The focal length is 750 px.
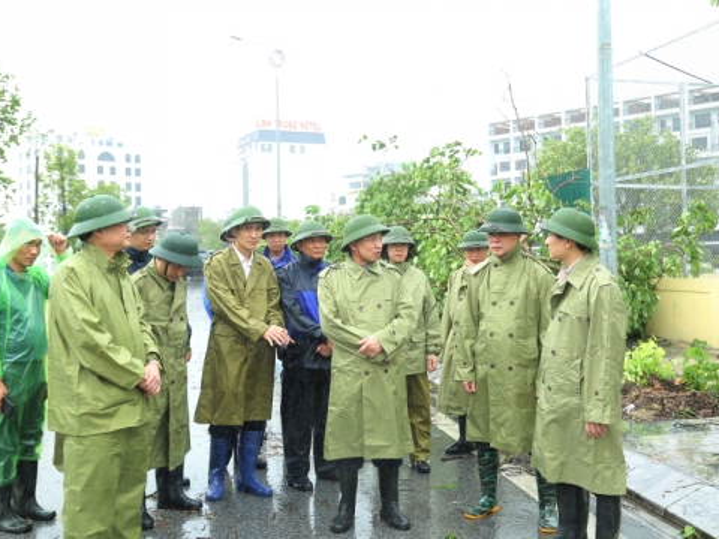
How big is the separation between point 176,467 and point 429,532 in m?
1.80

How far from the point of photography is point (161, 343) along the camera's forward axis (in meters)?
5.12

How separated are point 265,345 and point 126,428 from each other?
192 cm

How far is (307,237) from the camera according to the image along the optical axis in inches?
224

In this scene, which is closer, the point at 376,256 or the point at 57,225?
the point at 376,256

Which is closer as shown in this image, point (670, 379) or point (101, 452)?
point (101, 452)

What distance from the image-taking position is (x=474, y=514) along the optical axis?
16.1ft

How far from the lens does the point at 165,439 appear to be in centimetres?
512

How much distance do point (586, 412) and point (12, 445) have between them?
11.8ft

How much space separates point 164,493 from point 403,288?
2.20 m

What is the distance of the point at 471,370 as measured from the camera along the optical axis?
16.2 feet

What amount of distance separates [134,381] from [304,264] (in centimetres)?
224

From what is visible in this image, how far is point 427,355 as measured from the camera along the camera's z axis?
5844 mm

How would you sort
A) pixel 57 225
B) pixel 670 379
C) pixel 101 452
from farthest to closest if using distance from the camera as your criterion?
1. pixel 57 225
2. pixel 670 379
3. pixel 101 452

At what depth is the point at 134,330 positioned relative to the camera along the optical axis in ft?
13.1

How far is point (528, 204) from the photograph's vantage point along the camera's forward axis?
865cm

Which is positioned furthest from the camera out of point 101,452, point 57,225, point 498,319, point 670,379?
point 57,225

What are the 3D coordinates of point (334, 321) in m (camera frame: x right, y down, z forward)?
(-0.16, 0.33, 4.81)

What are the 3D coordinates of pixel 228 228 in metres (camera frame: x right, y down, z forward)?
(-1.02, -0.32, 5.89)

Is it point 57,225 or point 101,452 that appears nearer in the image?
point 101,452

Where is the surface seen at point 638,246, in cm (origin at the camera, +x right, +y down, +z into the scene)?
(423, -35, 1123)

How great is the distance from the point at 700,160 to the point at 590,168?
1525mm

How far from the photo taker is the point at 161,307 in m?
5.16
